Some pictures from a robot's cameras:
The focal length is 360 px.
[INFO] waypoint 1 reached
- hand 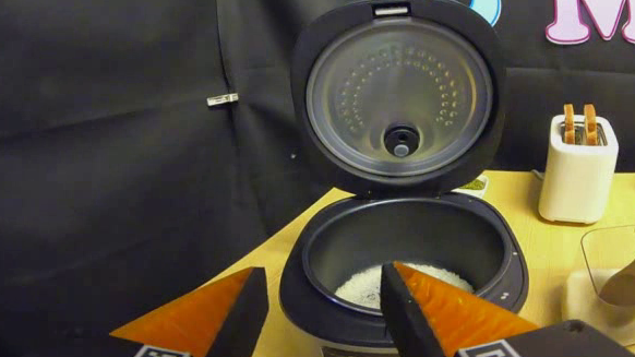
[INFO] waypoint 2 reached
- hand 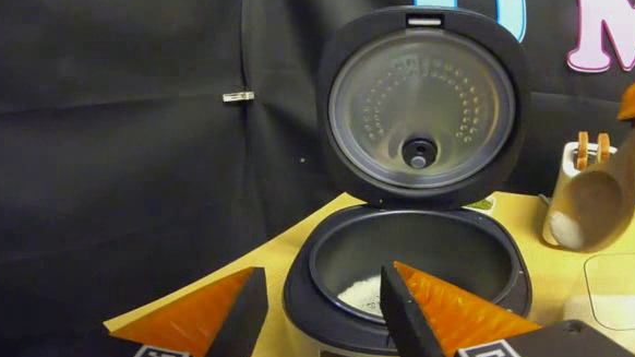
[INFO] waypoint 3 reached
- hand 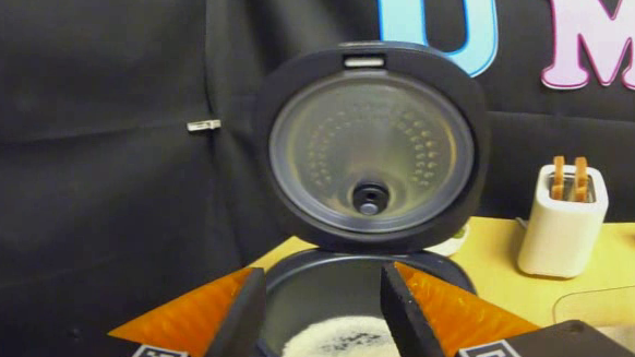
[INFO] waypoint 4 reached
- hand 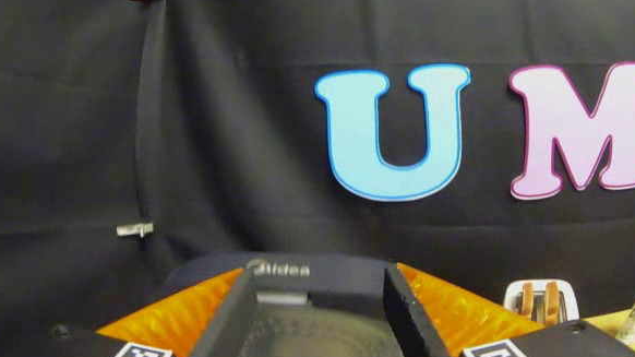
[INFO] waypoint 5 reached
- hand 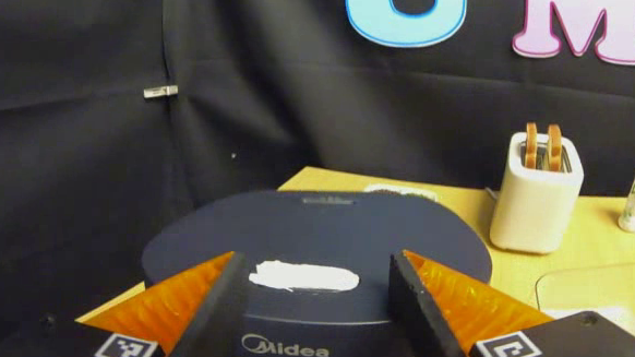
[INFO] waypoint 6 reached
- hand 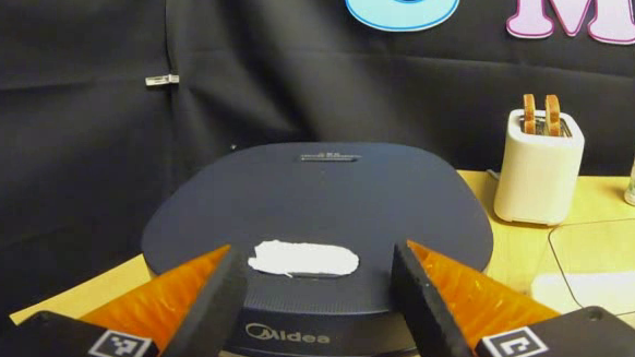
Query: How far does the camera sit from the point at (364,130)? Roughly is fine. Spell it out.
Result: eighty-two centimetres
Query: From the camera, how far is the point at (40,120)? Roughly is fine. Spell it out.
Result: sixty-two centimetres
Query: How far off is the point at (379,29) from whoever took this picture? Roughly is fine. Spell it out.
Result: seventy-one centimetres
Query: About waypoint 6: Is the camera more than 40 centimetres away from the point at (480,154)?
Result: yes
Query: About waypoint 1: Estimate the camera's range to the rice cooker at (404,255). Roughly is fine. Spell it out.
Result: forty-eight centimetres
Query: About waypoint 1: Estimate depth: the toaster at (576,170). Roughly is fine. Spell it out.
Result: forty-six centimetres
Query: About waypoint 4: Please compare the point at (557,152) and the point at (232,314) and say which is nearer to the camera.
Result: the point at (232,314)
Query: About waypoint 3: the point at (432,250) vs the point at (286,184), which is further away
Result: the point at (432,250)
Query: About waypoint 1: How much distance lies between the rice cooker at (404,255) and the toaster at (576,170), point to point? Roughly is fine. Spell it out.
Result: thirty-three centimetres
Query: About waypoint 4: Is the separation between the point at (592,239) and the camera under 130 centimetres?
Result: yes
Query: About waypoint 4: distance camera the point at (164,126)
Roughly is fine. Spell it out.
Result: eighty-eight centimetres
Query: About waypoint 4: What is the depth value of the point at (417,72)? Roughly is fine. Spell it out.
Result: sixty-five centimetres
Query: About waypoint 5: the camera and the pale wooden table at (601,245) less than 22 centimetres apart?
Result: no
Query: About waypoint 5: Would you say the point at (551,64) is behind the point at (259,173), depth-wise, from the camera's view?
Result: no
